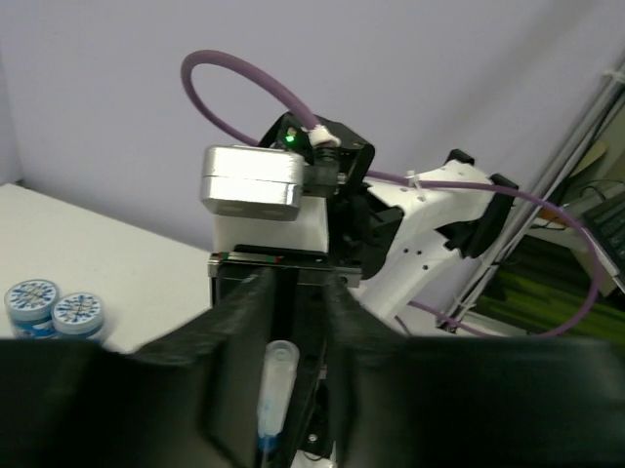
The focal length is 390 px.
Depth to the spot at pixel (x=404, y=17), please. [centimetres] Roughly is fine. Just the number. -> 56
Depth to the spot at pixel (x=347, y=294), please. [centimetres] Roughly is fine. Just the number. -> 12
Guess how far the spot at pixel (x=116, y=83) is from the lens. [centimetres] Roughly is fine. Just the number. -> 70
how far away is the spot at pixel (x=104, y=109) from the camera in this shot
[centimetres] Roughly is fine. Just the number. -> 73
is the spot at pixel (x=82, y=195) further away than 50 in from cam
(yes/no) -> no
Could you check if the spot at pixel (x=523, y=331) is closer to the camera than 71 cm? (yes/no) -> no
